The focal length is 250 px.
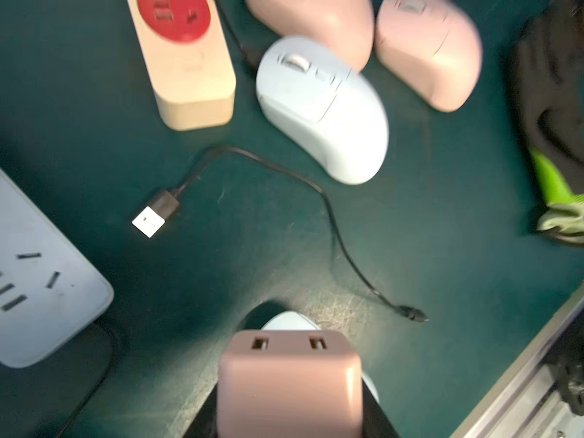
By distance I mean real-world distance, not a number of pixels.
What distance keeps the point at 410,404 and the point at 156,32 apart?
0.954 feet

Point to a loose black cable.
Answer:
(331, 224)

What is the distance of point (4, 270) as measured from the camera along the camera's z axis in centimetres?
9.9

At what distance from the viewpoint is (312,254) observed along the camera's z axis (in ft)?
0.58

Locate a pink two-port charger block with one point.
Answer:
(291, 363)

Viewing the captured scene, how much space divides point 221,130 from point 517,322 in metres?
0.32

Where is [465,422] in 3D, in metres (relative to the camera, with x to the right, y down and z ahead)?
(0.152, 0.167, 0.206)

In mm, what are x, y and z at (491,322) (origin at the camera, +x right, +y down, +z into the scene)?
(187, 91, 227)

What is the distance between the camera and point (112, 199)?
0.466 ft

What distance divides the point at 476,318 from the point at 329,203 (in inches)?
6.86

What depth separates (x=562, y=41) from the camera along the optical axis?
10.70 inches

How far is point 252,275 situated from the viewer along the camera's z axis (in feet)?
0.53

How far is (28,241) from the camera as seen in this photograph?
0.348 ft

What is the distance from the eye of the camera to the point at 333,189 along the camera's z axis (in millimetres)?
189

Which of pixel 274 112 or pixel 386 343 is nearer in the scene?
pixel 274 112

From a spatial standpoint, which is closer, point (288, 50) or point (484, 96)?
point (288, 50)

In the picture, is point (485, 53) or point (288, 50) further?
point (485, 53)

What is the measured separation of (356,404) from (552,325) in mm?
322

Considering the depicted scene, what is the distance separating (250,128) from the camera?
174 mm
